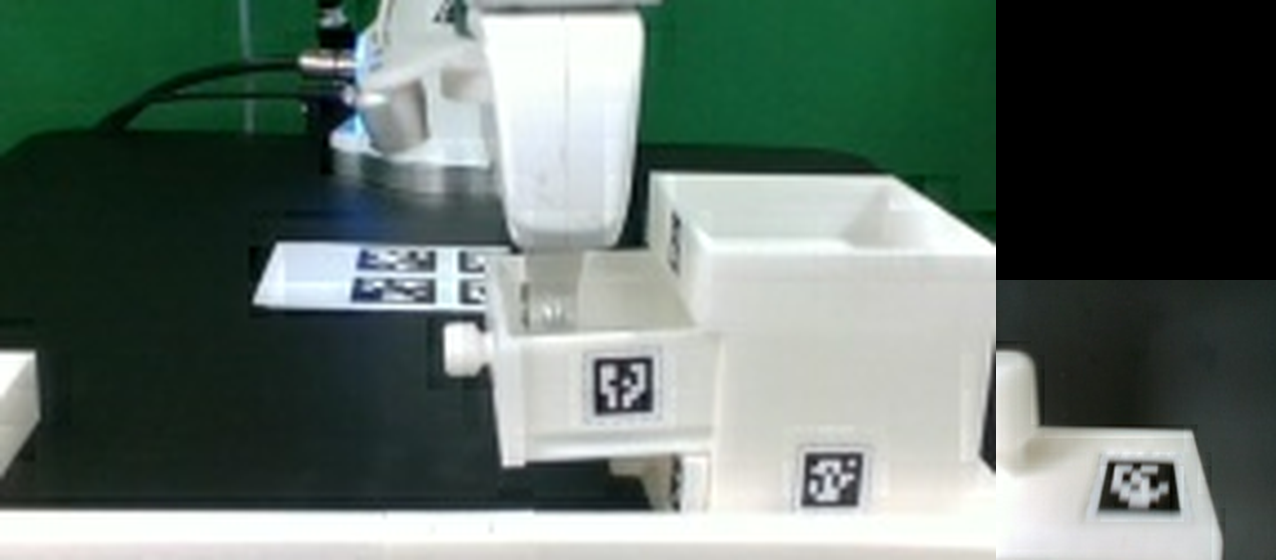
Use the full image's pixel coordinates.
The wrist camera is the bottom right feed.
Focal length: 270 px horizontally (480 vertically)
Work out how far the spot at x=1252, y=506 is from the camera's viewpoint.
[A] 7.4 centimetres
[B] 1.6 centimetres
[C] 16.1 centimetres
[D] 3.4 centimetres
=> C
Can you tell if the spot at x=1024, y=341 is more than 9 centimetres away from the camera?
[A] No
[B] Yes
=> B
Distance of the spot at x=1042, y=367 relative to the spot at x=1014, y=329? Give it in centimetres.
=> 1.7 centimetres
Quick one: depth of the spot at x=1042, y=367?
[A] 2.1 centimetres
[B] 7.8 centimetres
[C] 15.0 centimetres
[D] 4.1 centimetres
=> C
Find the depth of the spot at x=1271, y=405.
[A] 14.8 centimetres
[B] 9.5 centimetres
=> A
How far is the spot at x=1200, y=339 from where the picture was taken?
[A] 28.6 centimetres
[B] 14.3 centimetres
[C] 57.3 centimetres
=> B
How much distance separates the camera from the spot at x=1208, y=366?
[A] 31.6 centimetres
[B] 68.6 centimetres
[C] 14.6 centimetres
[D] 148.7 centimetres
=> C
what is distance of the spot at x=1014, y=329 to the camera
[A] 97.9 centimetres
[B] 27.6 centimetres
[C] 14.7 centimetres
[D] 52.0 centimetres
=> C
